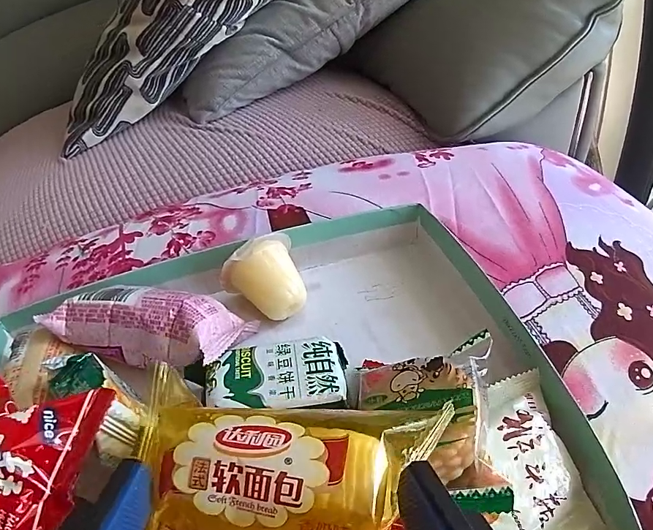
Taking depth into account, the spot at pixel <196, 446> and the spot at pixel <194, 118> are 43 centimetres apart.
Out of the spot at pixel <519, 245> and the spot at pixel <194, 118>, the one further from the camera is the spot at pixel <194, 118>.
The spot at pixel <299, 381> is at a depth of 19 centimetres.
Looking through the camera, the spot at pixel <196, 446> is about 11 centimetres away.
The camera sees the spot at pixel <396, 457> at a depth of 12 centimetres.
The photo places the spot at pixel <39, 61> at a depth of 71 centimetres.
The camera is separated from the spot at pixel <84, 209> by 39 centimetres.
